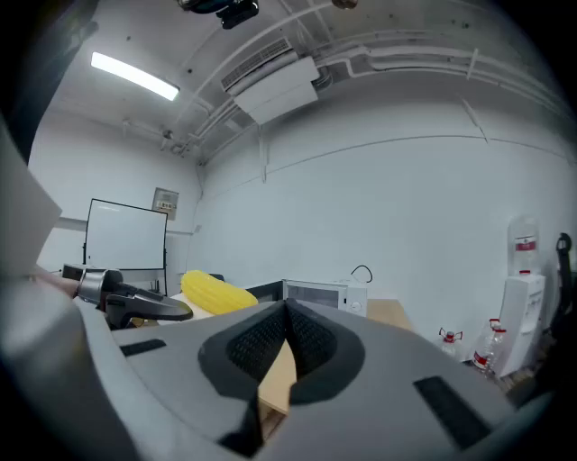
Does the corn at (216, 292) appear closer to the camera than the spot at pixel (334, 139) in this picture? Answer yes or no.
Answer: yes
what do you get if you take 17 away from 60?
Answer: 43
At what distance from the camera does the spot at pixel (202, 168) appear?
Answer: It's about 8 feet away.
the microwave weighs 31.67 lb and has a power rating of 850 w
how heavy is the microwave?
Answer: 31.67 lb
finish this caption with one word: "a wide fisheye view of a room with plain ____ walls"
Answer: white
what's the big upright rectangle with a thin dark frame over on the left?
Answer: a whiteboard
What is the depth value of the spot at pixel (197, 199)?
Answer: It's 8 feet away.
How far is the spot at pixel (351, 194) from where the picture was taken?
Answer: Maybe 4 feet.
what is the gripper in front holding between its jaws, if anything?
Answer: nothing
